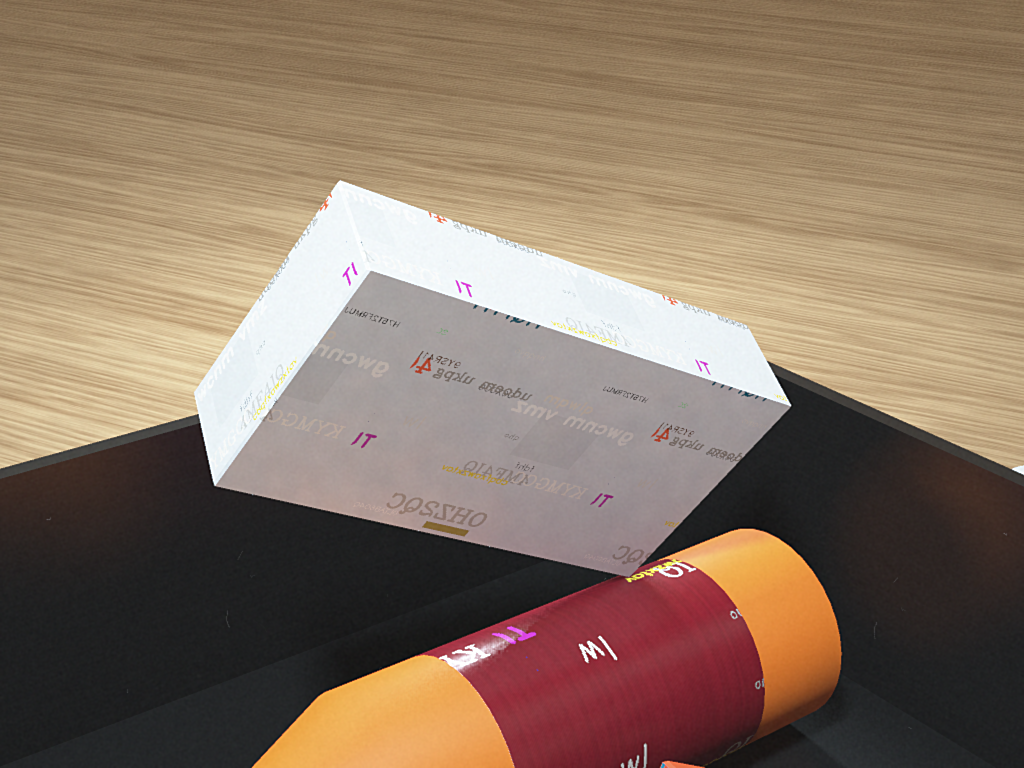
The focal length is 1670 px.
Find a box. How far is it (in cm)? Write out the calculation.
Position in the image: (480, 390)
Opposite edges: (444, 535), (544, 253)
Size in pixels = sqrt((544 - 444)^2 + (535 - 253)^2) = 299 px
True size ≈ 10.2 cm
Depth = focal length * true size / size in pixels = 1670 * 10.2 / 299 = 57.0 cm
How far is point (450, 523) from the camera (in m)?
0.562
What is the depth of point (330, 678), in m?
0.683
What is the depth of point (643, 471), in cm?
57.1
